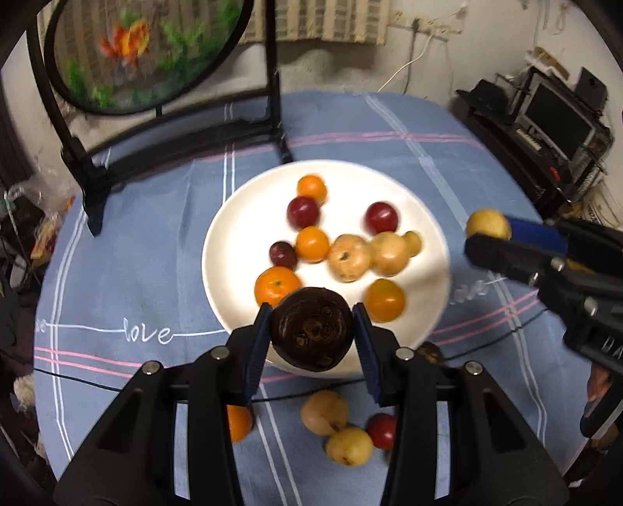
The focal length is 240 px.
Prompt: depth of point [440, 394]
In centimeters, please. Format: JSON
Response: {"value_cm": 6.2}

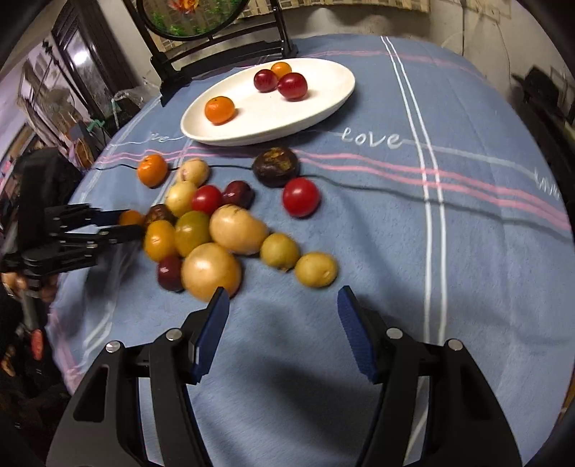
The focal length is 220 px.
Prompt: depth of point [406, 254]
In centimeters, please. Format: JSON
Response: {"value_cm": 14.5}

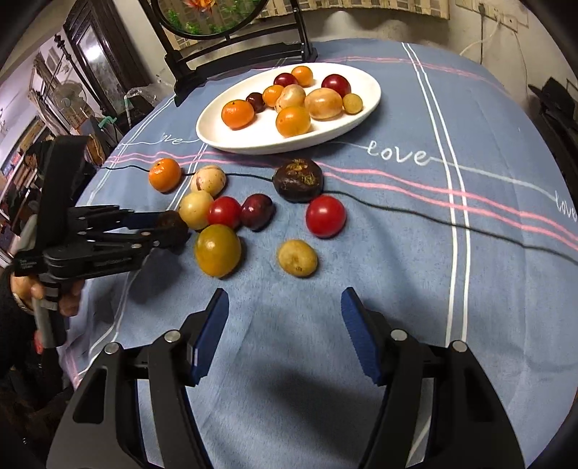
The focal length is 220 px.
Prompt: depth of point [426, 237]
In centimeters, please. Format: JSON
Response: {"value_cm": 14.7}

